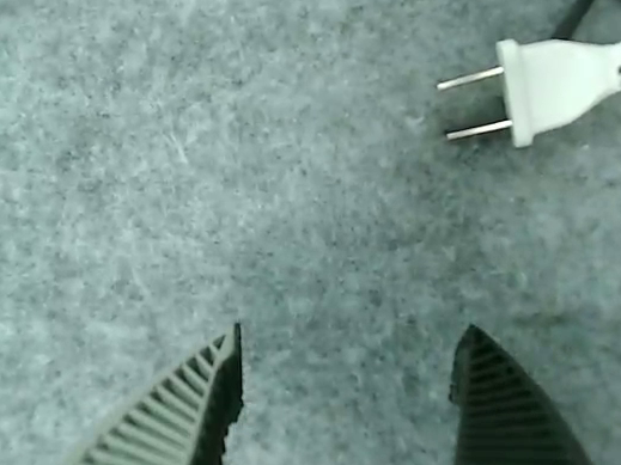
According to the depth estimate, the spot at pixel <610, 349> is 5 inches from the camera.
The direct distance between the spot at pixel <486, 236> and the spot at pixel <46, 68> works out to 5 inches.
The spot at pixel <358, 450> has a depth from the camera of 5 inches.
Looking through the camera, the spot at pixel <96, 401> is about 5 inches away.
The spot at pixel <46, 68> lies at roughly 6 inches from the camera.
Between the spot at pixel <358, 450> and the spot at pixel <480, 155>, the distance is 3 inches.
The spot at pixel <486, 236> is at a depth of 5 inches.
